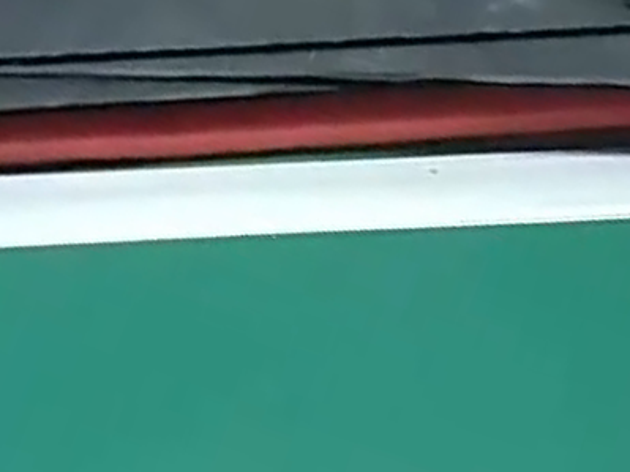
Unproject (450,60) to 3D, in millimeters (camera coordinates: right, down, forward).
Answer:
(55, -71, 482)

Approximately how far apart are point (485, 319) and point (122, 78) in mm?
175

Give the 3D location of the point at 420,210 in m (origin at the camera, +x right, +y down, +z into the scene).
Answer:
(0.043, -0.010, 0.483)

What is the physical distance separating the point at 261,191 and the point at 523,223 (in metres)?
0.107

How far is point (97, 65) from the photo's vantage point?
48.9cm

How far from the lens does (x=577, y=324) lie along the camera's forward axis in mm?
450

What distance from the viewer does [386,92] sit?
1.633 feet

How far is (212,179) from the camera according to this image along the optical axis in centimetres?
49.9

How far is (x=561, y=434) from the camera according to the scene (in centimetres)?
42.0

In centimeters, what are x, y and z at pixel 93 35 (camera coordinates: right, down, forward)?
(-8.9, -8.1, 49.5)

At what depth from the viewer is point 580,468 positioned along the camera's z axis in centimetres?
40.7

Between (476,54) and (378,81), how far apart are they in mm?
42

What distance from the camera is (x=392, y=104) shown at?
0.499 meters

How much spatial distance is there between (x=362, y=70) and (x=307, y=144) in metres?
0.040

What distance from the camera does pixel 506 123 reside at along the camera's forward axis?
495 millimetres

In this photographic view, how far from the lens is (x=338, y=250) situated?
1.565 ft
